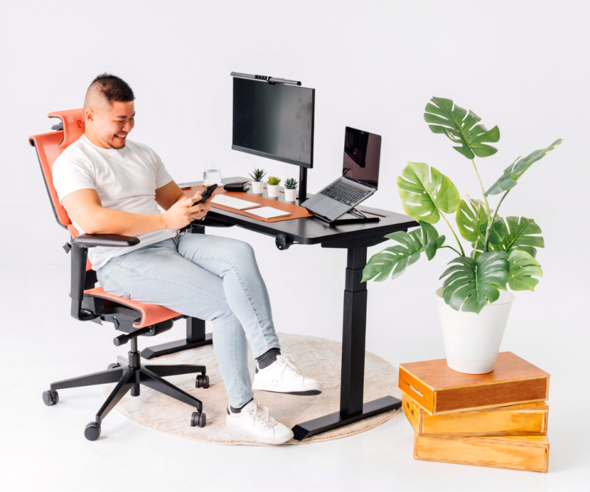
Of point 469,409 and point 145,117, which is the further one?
point 145,117

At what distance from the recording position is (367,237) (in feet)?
7.70

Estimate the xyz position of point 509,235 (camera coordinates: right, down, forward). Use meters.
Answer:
(0.77, -0.04, 2.31)

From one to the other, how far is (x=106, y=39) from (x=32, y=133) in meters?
0.85

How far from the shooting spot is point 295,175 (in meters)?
4.82

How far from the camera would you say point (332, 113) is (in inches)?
184

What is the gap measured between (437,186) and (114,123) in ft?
3.96

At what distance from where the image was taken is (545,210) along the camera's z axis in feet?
15.5

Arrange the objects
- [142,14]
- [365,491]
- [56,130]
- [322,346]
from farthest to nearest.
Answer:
[142,14] → [322,346] → [56,130] → [365,491]

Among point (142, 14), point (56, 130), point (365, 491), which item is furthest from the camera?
point (142, 14)

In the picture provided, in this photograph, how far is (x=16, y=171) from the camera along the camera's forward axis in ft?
15.2

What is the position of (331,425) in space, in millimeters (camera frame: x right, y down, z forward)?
(139, 683, 2447)

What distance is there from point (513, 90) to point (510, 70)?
0.14m

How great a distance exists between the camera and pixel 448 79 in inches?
180

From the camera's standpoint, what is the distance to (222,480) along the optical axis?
214 centimetres

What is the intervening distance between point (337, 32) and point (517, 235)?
2.72 metres

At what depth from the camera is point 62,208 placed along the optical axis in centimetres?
246

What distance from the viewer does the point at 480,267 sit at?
2104 mm

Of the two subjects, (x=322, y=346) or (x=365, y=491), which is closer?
(x=365, y=491)

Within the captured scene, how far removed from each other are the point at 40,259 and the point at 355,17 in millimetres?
2820

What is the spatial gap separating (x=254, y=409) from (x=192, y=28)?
3074mm

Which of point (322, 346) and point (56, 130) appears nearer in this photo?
point (56, 130)

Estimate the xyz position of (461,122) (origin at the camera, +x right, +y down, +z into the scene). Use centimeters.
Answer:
(60, -44, 232)
